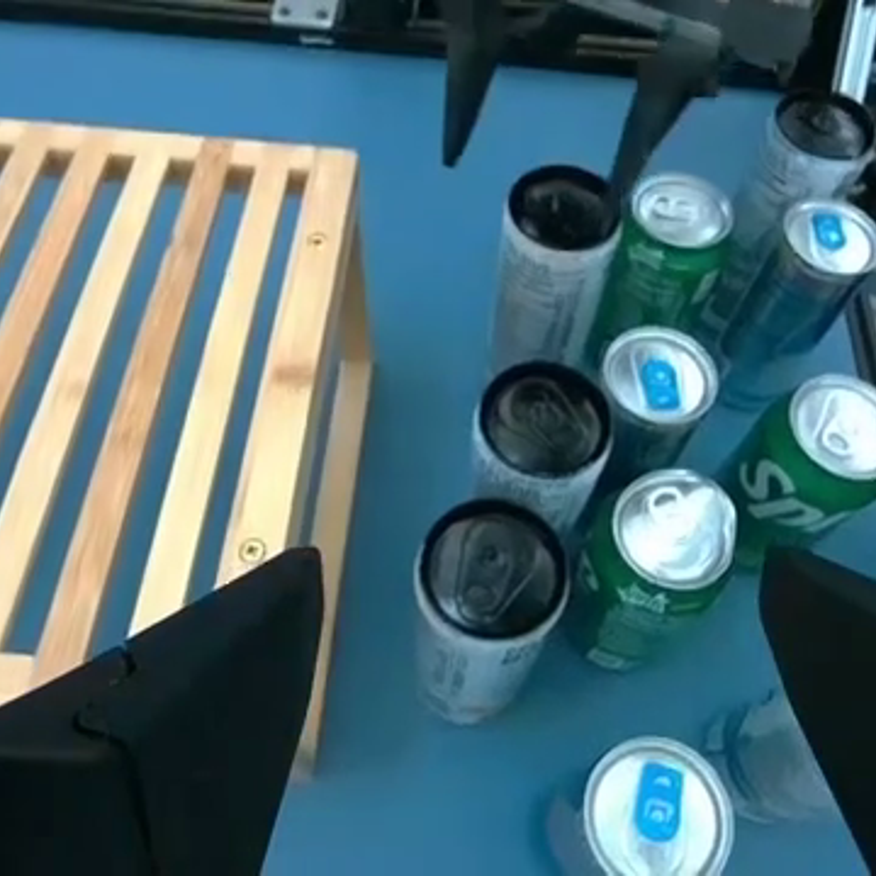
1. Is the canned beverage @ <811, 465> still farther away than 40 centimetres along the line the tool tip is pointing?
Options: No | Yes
No
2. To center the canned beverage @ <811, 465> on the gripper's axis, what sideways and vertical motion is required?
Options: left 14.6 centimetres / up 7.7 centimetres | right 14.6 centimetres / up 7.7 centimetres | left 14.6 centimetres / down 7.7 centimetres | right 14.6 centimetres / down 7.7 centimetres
right 14.6 centimetres / down 7.7 centimetres
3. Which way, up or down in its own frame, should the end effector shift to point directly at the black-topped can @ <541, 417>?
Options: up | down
down
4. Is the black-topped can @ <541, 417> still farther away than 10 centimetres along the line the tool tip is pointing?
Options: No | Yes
Yes
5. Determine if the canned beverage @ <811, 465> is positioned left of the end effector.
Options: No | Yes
No
